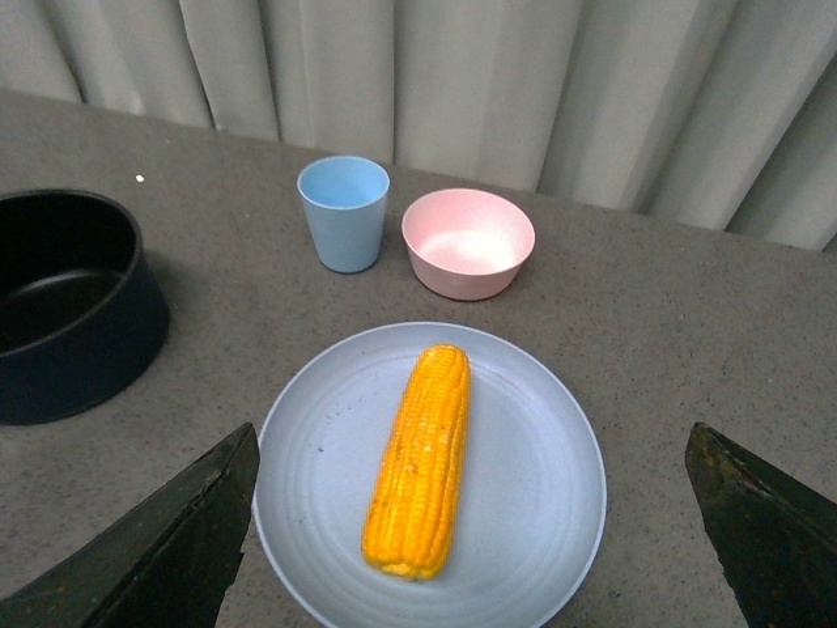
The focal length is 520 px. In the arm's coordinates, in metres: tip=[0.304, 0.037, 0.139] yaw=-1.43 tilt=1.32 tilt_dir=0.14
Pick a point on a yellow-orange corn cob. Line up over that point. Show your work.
Yellow-orange corn cob: at (408, 530)
Going straight down, the gripper lands: below the image
Gap right in the image ≈ -0.006 m
Gap up in the image ≈ 0.066 m
Image right, in the arm's axes = (cos(yaw), sin(yaw)) = (cos(-1.43), sin(-1.43)) = (0.140, -0.990)
Image up, in the arm's axes = (-sin(yaw), cos(yaw)) = (0.990, 0.140)
Move = gap right * image right + gap up * image up = -0.006 * (0.140, -0.990) + 0.066 * (0.990, 0.140) = (0.065, 0.015) m
Target = tip + move = (0.304, 0.037) + (0.065, 0.015) = (0.369, 0.052) m
Length of the move = sqrt(0.065^2 + 0.015^2) = 0.067 m
Lined up before the move (within 0.02 m)? 0.067 >= 0.02, so no
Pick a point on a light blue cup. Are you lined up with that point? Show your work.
Light blue cup: at (344, 189)
Going straight down, the gripper lands: below the image
Gap right in the image ≈ -0.074 m
Gap up in the image ≈ 0.378 m
Image right, in the arm's axes = (cos(yaw), sin(yaw)) = (cos(-1.43), sin(-1.43)) = (0.140, -0.990)
Image up, in the arm's axes = (-sin(yaw), cos(yaw)) = (0.990, 0.140)
Move = gap right * image right + gap up * image up = -0.074 * (0.140, -0.990) + 0.378 * (0.990, 0.140) = (0.364, 0.126) m
Target = tip + move = (0.304, 0.037) + (0.364, 0.126) = (0.668, 0.163) m
Length of the move = sqrt(0.364^2 + 0.126^2) = 0.385 m
Lined up (within 0.02 m)? 0.385 >= 0.02, so no
